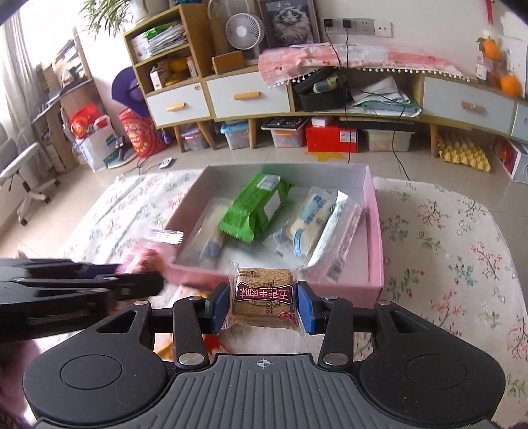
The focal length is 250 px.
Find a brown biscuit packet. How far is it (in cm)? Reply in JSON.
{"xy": [263, 300], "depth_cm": 13.1}
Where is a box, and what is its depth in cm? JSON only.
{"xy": [215, 185], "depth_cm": 40.7}
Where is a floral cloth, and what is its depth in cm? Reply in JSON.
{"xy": [449, 268], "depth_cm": 23.0}
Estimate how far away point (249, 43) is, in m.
0.872
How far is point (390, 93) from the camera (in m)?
0.791
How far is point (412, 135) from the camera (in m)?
0.979
